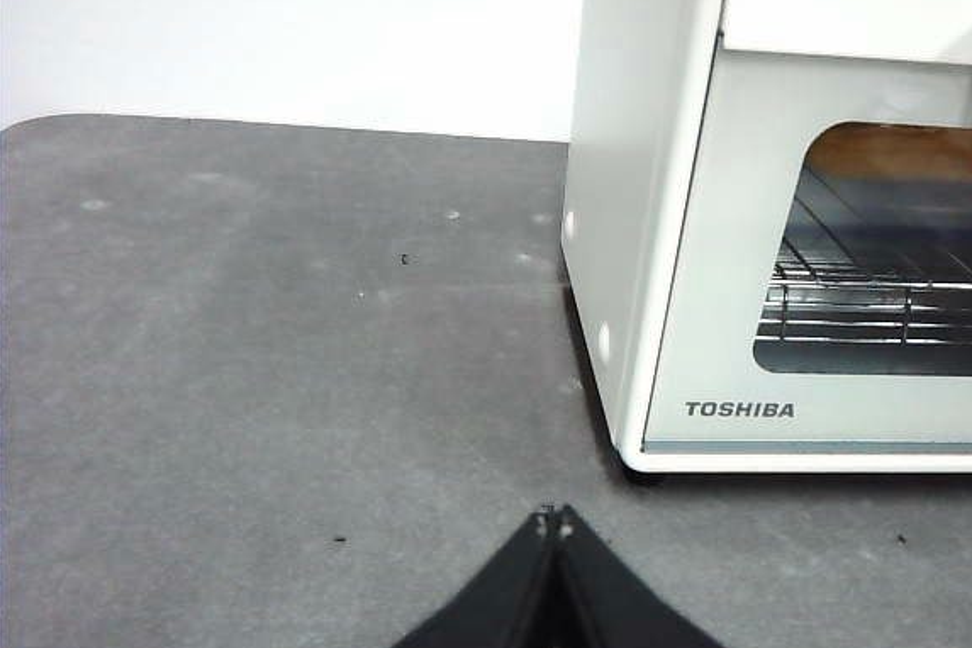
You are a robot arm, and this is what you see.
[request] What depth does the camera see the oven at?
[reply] 23.3 cm
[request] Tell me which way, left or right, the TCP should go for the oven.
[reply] right
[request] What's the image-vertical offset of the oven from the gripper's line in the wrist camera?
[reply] 4.0 cm up
